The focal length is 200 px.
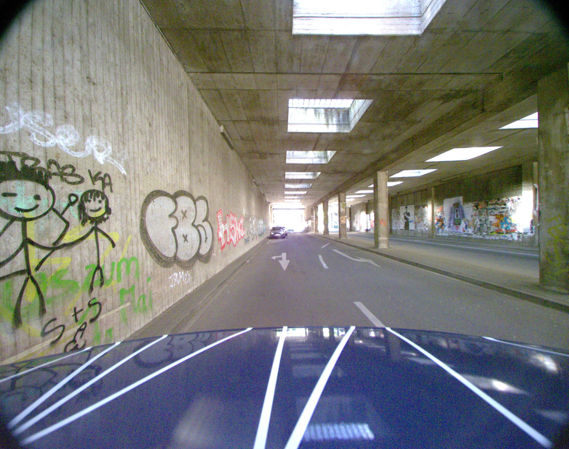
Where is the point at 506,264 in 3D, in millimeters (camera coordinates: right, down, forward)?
(7998, 1380, 7242)

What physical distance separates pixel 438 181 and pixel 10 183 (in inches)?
853

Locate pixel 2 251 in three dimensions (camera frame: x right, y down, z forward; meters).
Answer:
(-2.12, 0.18, 1.50)

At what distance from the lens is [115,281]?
8.27ft

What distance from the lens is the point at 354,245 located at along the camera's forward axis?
13259 millimetres

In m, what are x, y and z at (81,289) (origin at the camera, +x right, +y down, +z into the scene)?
(-2.15, 0.66, 2.10)

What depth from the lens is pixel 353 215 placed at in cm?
3847

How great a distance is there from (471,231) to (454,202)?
2566mm

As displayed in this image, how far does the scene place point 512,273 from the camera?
236 inches

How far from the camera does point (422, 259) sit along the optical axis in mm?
7878

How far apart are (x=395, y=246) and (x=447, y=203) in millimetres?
7524

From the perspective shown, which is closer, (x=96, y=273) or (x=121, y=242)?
(x=96, y=273)

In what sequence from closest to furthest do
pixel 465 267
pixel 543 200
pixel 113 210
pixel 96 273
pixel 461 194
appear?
1. pixel 96 273
2. pixel 113 210
3. pixel 543 200
4. pixel 465 267
5. pixel 461 194

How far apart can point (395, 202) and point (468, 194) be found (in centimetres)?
954

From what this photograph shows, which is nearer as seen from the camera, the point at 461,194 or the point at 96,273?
the point at 96,273

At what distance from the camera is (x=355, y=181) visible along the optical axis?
1378cm

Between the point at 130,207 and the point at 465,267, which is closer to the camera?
the point at 130,207

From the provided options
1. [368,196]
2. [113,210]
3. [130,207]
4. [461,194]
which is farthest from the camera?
[368,196]

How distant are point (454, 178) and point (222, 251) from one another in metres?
17.7

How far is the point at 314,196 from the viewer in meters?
24.2

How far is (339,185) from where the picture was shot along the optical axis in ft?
55.2

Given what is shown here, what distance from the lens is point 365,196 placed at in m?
25.1

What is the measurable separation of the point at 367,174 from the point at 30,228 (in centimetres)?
1260
